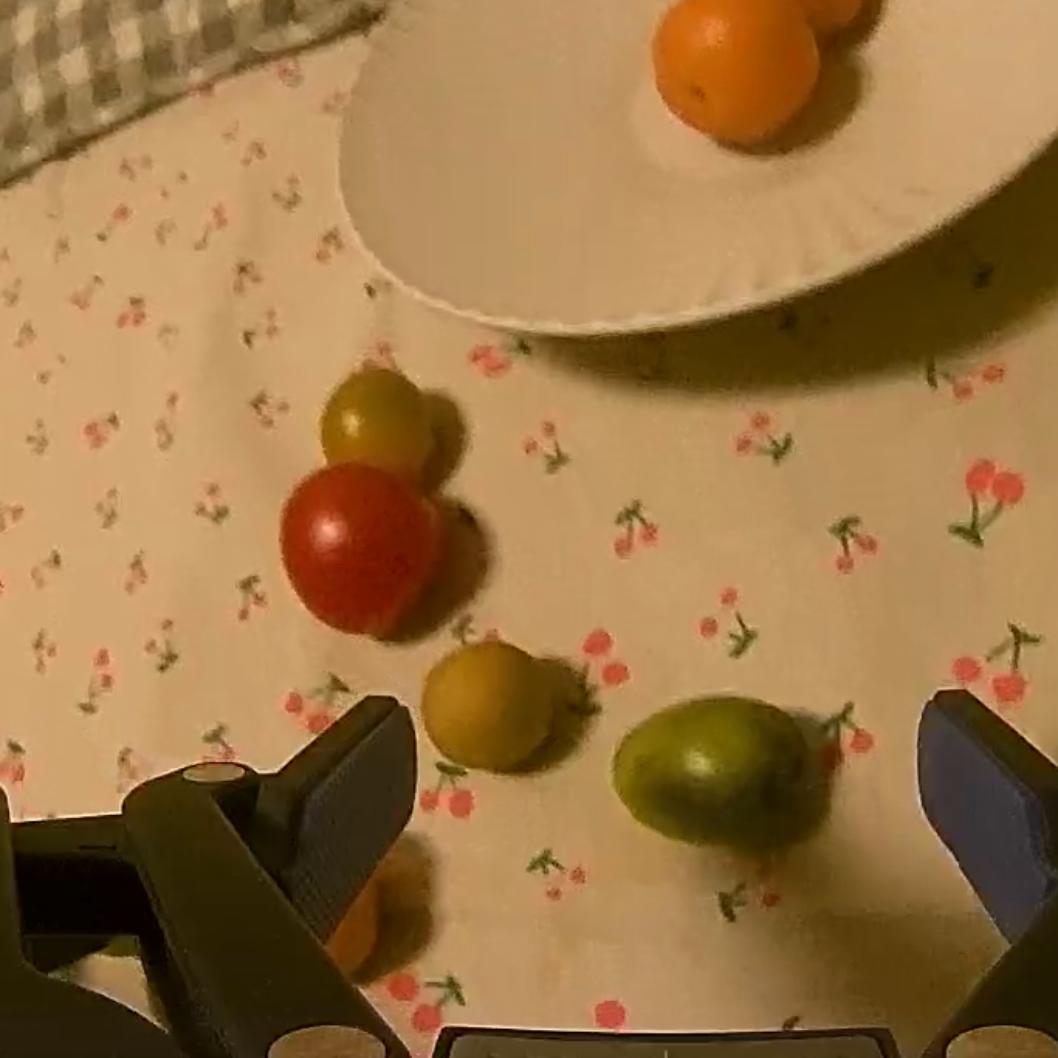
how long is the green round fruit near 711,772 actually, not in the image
4.0 centimetres.
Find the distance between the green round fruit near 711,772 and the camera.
19.3 centimetres.
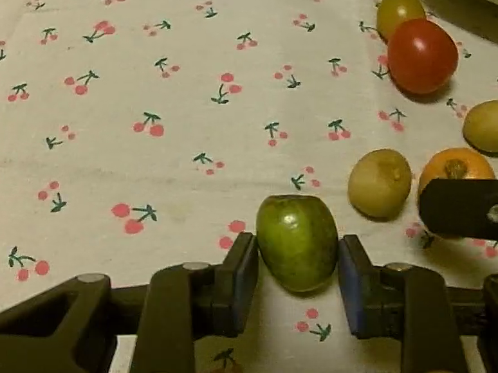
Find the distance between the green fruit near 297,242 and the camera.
14.5 centimetres.
